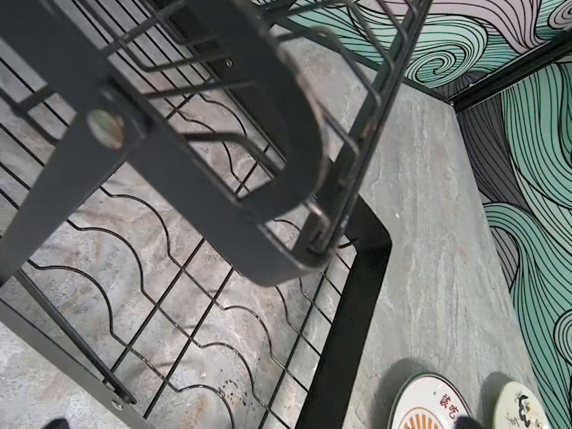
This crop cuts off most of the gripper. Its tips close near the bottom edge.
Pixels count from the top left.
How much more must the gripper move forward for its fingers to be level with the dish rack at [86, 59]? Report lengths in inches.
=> about 0.5 in
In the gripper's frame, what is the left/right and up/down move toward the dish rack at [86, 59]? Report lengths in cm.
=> left: 3.2 cm and up: 7.9 cm
